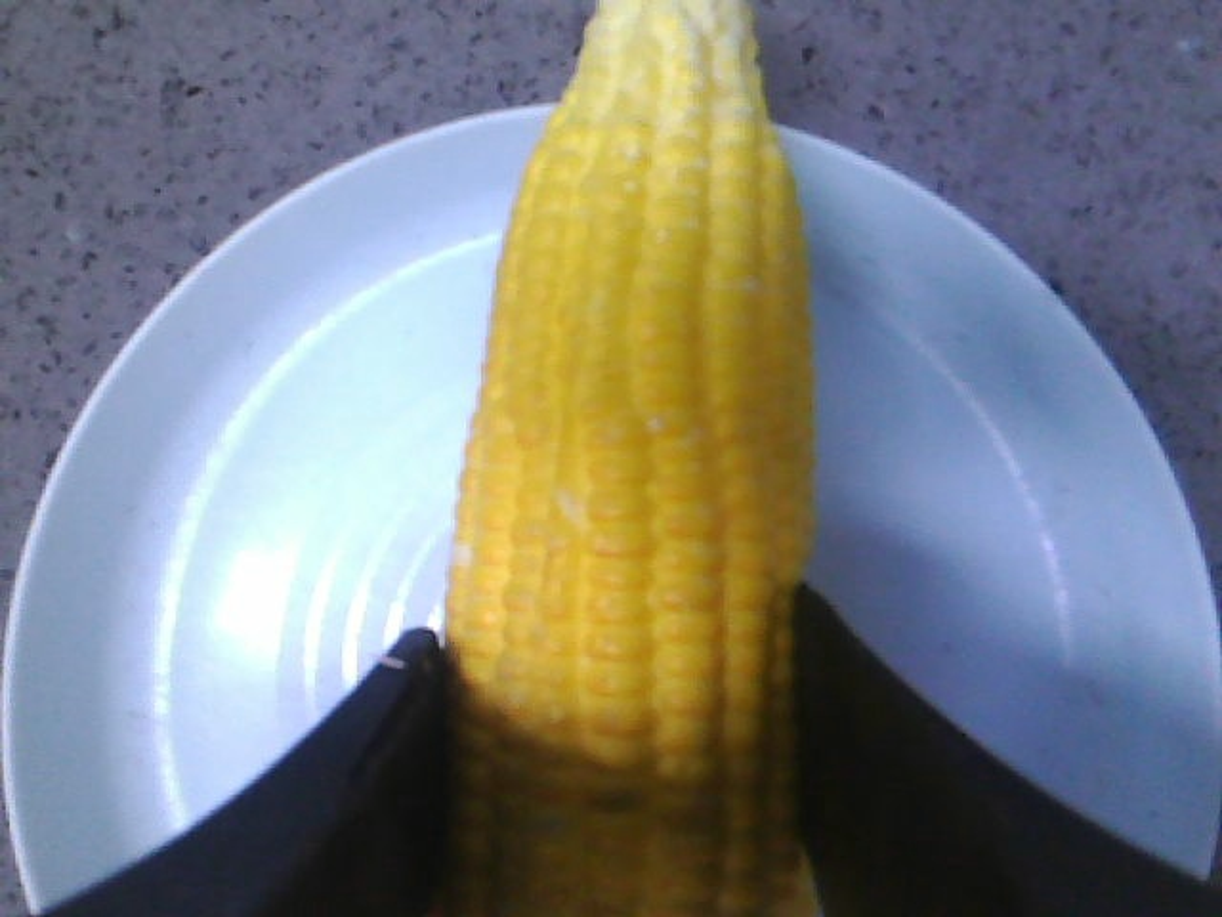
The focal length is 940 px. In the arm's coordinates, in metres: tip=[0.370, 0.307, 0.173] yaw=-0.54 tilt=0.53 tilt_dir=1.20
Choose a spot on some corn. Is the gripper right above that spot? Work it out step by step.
Corn: pixel (642, 518)
Going straight down, the gripper lands at: (629, 694)
Offset right in the picture: about 0.003 m
Offset up in the picture: about 0.020 m
Picture right, in the arm's axes = (cos(yaw), sin(yaw)) = (cos(-0.54), sin(-0.54)) = (0.858, -0.514)
Picture up, in the arm's axes = (-sin(yaw), cos(yaw)) = (0.514, 0.858)
Move = offset right * picture right + offset up * picture up = 0.003 * (0.858, -0.514) + 0.020 * (0.514, 0.858) = (0.013, 0.016) m
Goal = tip + move = (0.370, 0.307) + (0.013, 0.016) = (0.383, 0.323) m
Distance to move = sqrt(0.013^2 + 0.016^2) = 0.021 m
Lined up (within 0.02 m)? 0.021 >= 0.02, so no
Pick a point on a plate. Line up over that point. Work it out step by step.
Plate: pixel (230, 572)
Going straight down, the gripper lands at: (629, 694)
Offset right in the picture: about -0.073 m
Offset up in the picture: about 0.017 m
Picture right, in the arm's axes = (cos(yaw), sin(yaw)) = (cos(-0.54), sin(-0.54)) = (0.858, -0.514)
Picture up, in the arm's axes = (-sin(yaw), cos(yaw)) = (0.514, 0.858)
Move = offset right * picture right + offset up * picture up = -0.073 * (0.858, -0.514) + 0.017 * (0.514, 0.858) = (-0.054, 0.052) m
Goal = tip + move = (0.370, 0.307) + (-0.054, 0.052) = (0.316, 0.359) m
Distance to move = sqrt((-0.054)^2 + 0.052^2) = 0.075 m
Lined up already (within 0.02 m)? 0.075 >= 0.02, so no
